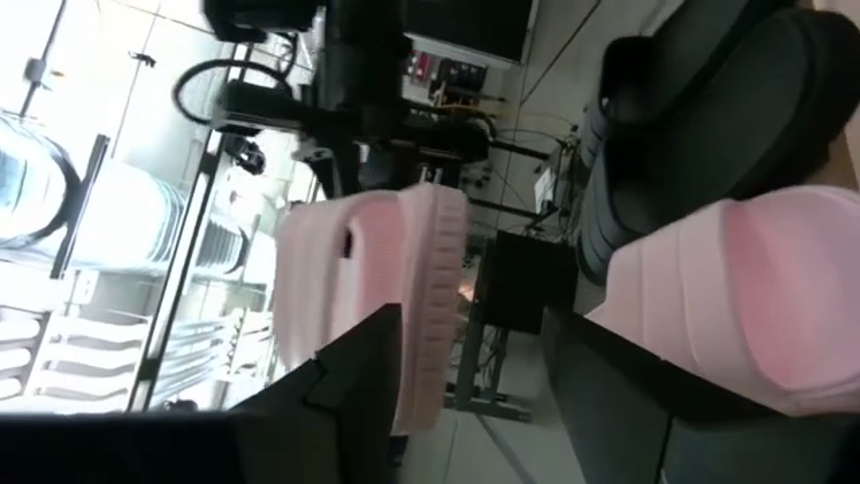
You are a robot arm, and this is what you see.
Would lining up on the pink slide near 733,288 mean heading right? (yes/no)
yes
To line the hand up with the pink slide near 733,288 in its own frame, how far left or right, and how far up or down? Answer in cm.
right 12.0 cm; down 2.6 cm
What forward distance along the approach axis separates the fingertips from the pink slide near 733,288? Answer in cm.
about 7.5 cm
